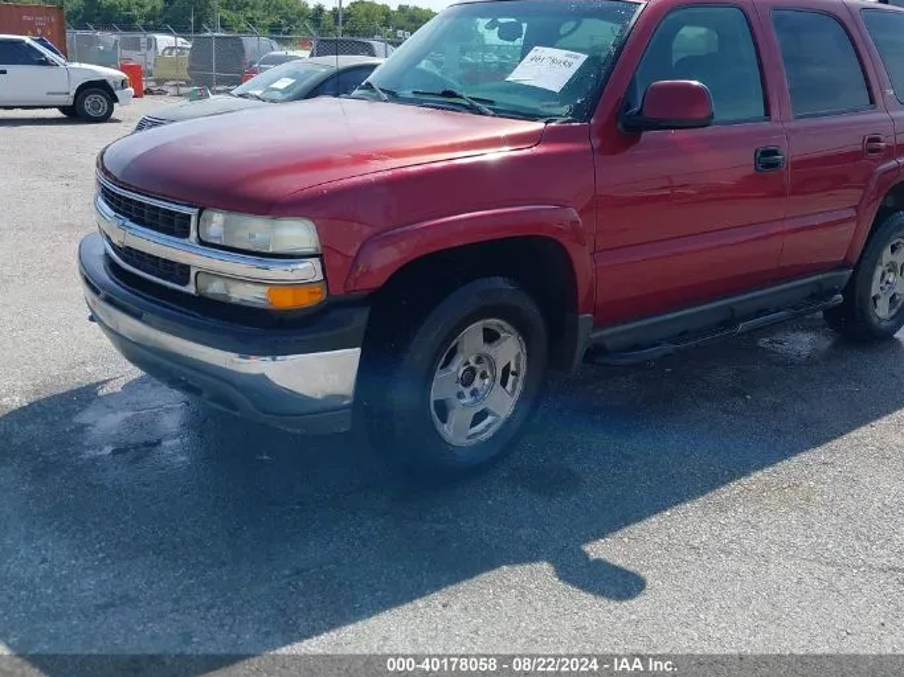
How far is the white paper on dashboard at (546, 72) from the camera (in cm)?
435.5
